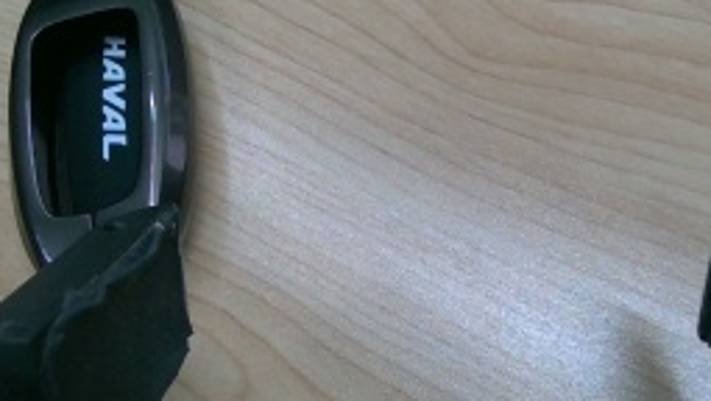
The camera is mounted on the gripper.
Query: Give the depth of the spot at pixel (x=115, y=71) relative to the camera. Report lengths in inches.
Result: The spot at pixel (x=115, y=71) sits about 5.9 inches away.
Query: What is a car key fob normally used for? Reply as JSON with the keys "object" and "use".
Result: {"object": "car key fob", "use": "locking, unlocking and starting a car"}
Query: Length of the straight line joining the spot at pixel (x=46, y=9) and the dark key fob at pixel (x=96, y=115) (inches)?
Result: Around 1.2 inches, point to point.
Query: For this image, determine the depth of the dark key fob at pixel (x=96, y=115). Report lengths in inches.
Result: Around 5.7 inches.
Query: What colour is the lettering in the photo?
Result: The lettering is white.
Query: Give an estimate of the distance between the spot at pixel (x=508, y=238) and the spot at pixel (x=115, y=71). Report lengths in inches.
Result: roughly 4.0 inches
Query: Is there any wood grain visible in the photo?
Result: Yes, wood grain is visible across the surface.
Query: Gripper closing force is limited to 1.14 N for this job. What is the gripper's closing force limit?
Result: 1.14 N
